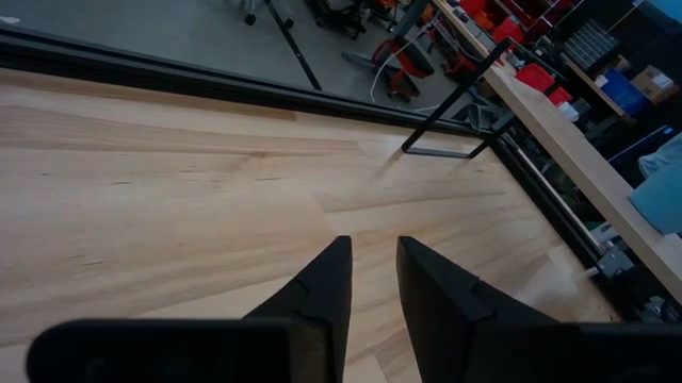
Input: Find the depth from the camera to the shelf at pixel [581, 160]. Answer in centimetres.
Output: about 35.3 cm
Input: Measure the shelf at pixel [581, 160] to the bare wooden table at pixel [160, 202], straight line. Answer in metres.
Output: about 0.390 m
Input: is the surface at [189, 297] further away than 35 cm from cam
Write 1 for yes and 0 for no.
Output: 0
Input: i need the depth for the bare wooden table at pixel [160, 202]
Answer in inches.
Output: about 8.9 in
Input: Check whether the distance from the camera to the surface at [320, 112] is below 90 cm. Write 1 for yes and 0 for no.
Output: 1
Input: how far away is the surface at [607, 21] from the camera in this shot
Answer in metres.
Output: about 3.366 m
